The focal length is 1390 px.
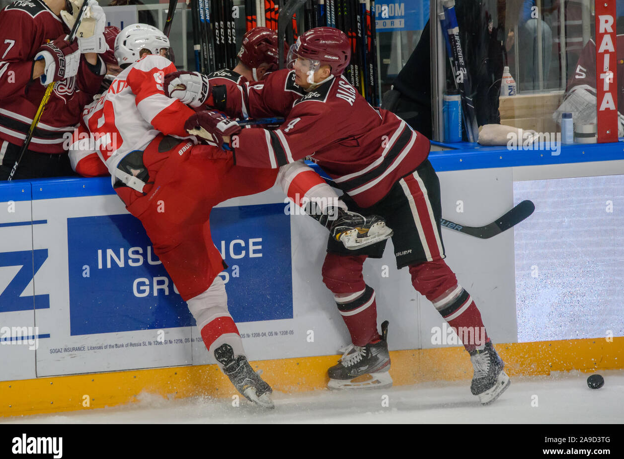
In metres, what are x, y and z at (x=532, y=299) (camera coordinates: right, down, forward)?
(0.90, 0.29, 5.71)

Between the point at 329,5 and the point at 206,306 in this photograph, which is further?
the point at 329,5

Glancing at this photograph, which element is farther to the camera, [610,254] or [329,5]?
[329,5]

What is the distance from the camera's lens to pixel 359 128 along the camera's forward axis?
16.2ft

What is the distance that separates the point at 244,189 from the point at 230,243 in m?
0.38

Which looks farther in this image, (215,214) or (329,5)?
(329,5)

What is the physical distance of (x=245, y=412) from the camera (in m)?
5.19

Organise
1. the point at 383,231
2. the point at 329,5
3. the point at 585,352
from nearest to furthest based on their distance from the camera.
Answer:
the point at 383,231, the point at 585,352, the point at 329,5

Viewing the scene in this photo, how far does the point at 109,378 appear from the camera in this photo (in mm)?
5347

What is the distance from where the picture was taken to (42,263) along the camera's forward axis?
519 cm

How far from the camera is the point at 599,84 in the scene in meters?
5.79

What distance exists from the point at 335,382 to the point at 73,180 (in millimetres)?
1308

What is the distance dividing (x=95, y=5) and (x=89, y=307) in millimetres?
1189

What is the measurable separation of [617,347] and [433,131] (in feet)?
5.10

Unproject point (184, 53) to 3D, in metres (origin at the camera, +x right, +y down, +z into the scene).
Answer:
(-0.81, -1.12, 8.82)

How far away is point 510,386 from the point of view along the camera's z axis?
5.58 meters

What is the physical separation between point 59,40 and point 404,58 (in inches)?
178

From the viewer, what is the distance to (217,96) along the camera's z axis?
528 cm

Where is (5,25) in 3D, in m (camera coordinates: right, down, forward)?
(-1.18, -0.79, 5.37)

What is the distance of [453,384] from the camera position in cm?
567

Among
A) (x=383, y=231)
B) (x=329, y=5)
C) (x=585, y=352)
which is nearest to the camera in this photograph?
(x=383, y=231)

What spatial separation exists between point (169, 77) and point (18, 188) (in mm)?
750

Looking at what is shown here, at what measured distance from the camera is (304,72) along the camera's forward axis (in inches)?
195
